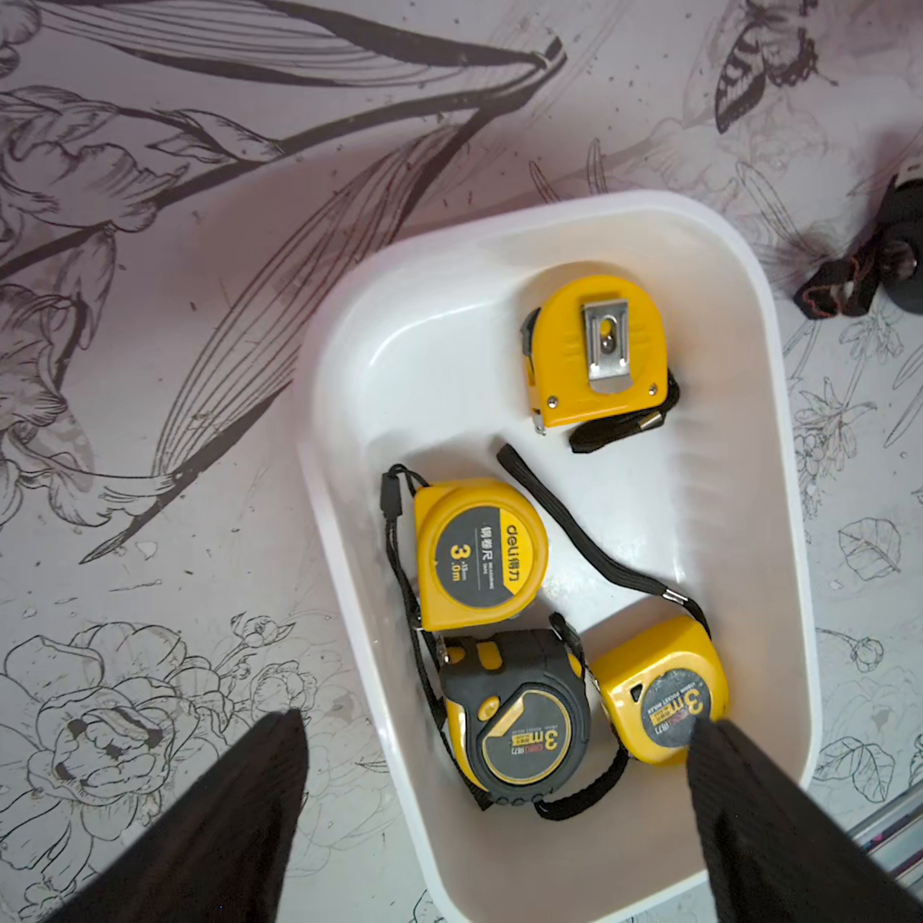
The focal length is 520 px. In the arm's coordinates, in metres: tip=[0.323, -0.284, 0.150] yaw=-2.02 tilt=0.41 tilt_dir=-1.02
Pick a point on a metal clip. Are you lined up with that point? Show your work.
Metal clip: pixel (604, 315)
Going straight down, the gripper lands at: (438, 554)
Offset right in the image ≈ 0.067 m
Offset up in the image ≈ 0.088 m
Image right, in the arm's axes = (cos(yaw), sin(yaw)) = (cos(-2.02), sin(-2.02)) = (-0.434, -0.901)
Image up, in the arm's axes = (-sin(yaw), cos(yaw)) = (0.901, -0.434)
Move = offset right * image right + offset up * image up = 0.067 * (-0.434, -0.901) + 0.088 * (0.901, -0.434) = (0.050, -0.099) m
Goal = tip + move = (0.323, -0.284) + (0.050, -0.099) = (0.373, -0.383) m
Distance to move = sqrt(0.050^2 + (-0.099)^2) = 0.111 m
Lined up (within 0.02 m)? 0.111 >= 0.02, so no
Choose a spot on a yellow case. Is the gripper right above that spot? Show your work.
Yellow case: pixel (666, 664)
Going straight down, the gripper lands at: (438, 554)
Offset right in the image ≈ 0.103 m
Offset up in the image ≈ -0.056 m
Image right, in the arm's axes = (cos(yaw), sin(yaw)) = (cos(-2.02), sin(-2.02)) = (-0.434, -0.901)
Image up, in the arm's axes = (-sin(yaw), cos(yaw)) = (0.901, -0.434)
Move = offset right * image right + offset up * image up = 0.103 * (-0.434, -0.901) + (-0.056) * (0.901, -0.434) = (-0.095, -0.068) m
Goal = tip + move = (0.323, -0.284) + (-0.095, -0.068) = (0.228, -0.352) m
Distance to move = sqrt((-0.095)^2 + (-0.068)^2) = 0.117 m
Lined up (within 0.02 m)? 0.117 >= 0.02, so no
